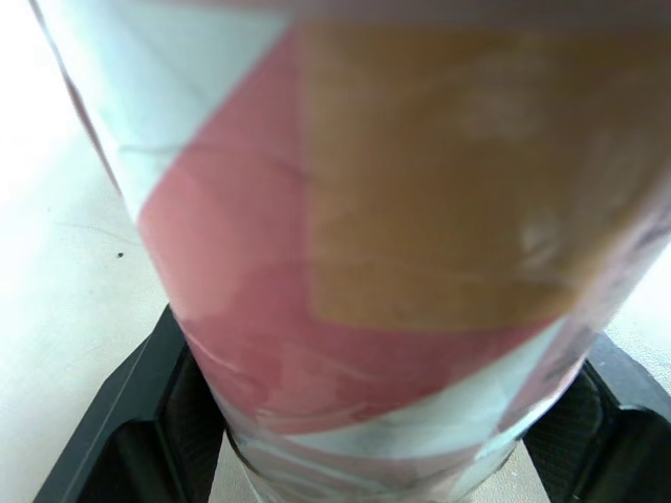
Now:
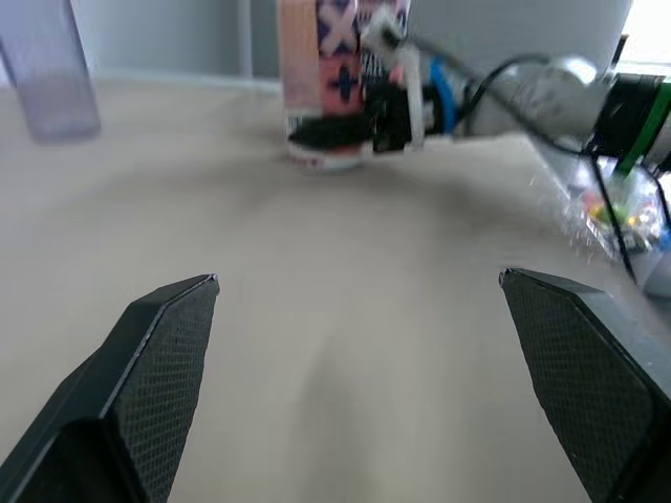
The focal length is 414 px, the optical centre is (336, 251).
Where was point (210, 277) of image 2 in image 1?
on the gripper
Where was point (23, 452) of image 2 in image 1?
on the gripper
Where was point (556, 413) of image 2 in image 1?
on the gripper
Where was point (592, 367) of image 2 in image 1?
on the gripper
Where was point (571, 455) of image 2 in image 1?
on the gripper
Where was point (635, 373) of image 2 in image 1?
on the gripper
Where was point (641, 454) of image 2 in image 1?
on the gripper
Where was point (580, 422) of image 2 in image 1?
on the gripper
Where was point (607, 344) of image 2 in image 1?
on the gripper
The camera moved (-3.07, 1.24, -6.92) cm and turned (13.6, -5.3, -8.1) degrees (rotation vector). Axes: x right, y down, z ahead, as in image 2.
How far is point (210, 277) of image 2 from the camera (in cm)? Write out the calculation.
In image 1: it moves with the camera, so can't triangulate
Depth by eye ≈ 9.6 cm
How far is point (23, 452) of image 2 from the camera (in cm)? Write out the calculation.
In image 1: it moves with the camera, so can't triangulate
Depth by eye ≈ 5.3 cm
